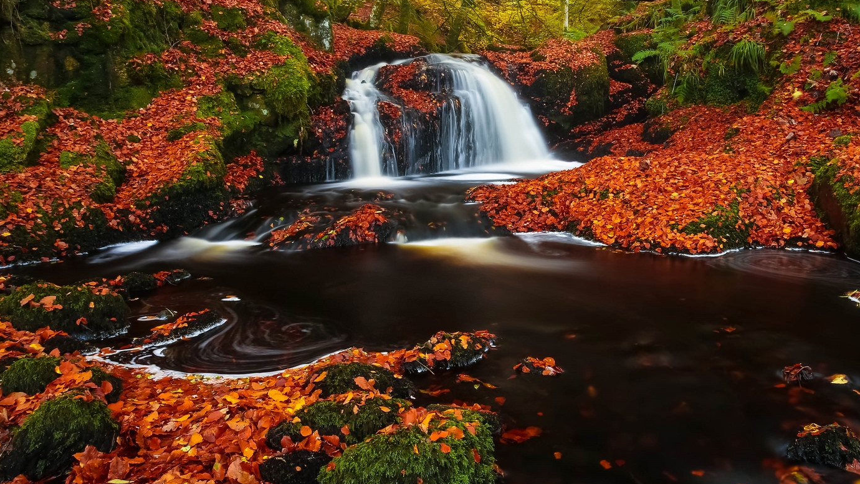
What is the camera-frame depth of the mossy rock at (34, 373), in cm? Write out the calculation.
Edge pixels: (1, 375), (58, 375)
True span parallel to the image plane ~ 37.4 cm
Span in pixels = 58 - 1 = 57 px
Focal length ~ 540 px
Distance from the camera = focal length * true span / span in pixels = 540 * 37.4 / 57 = 354.3 cm
